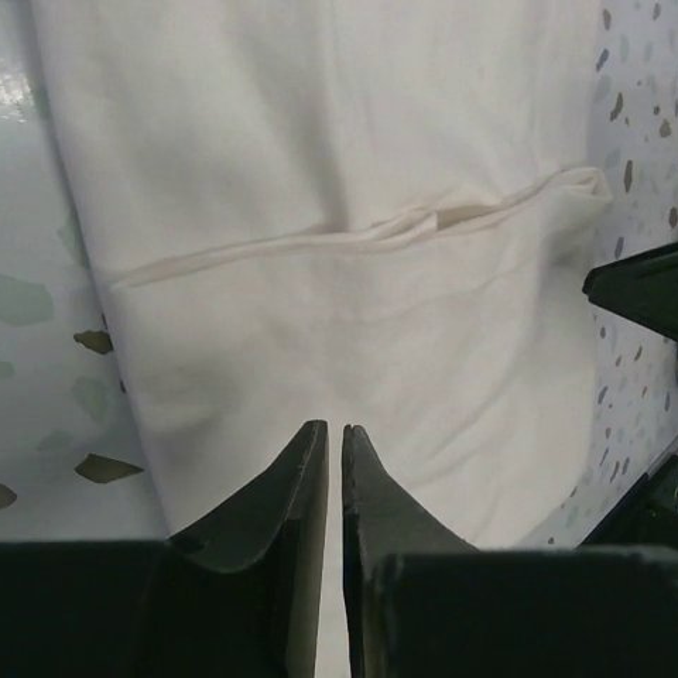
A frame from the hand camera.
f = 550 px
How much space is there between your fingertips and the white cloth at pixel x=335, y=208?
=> Measured from the fingertips, the white cloth at pixel x=335, y=208 is 78 mm away.
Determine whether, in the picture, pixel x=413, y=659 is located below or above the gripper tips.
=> Pixel x=413, y=659 appears below the gripper tips in the picture.
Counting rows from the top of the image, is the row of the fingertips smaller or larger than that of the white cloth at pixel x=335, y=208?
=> The row number is larger for the fingertips.
